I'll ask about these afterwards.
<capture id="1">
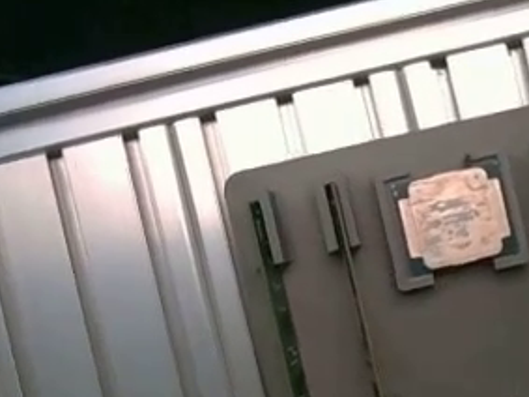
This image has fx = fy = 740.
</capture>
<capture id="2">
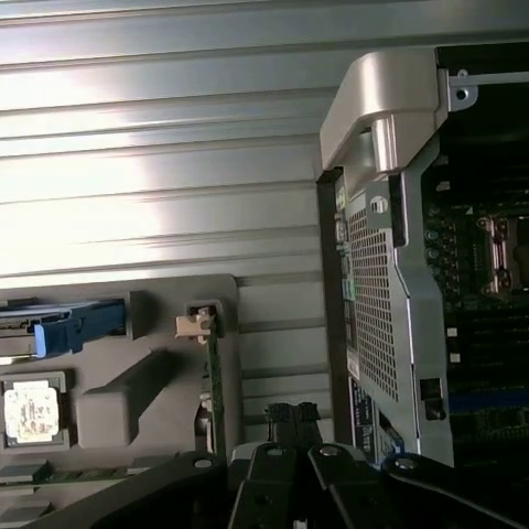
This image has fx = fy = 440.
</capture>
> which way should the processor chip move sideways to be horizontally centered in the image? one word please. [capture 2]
Right.
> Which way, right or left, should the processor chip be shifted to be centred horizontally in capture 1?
Left.
